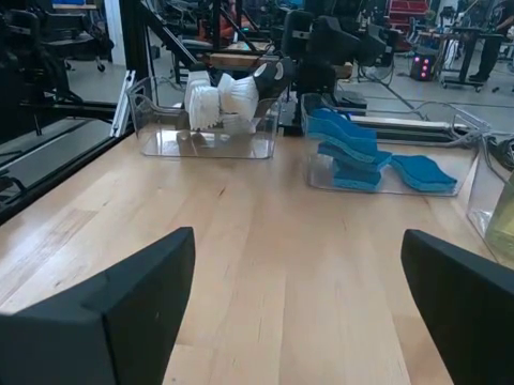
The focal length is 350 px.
Input: Is the gripper currently to the right of the blue sponge at (421, 174), so that it must move left?
Output: nope
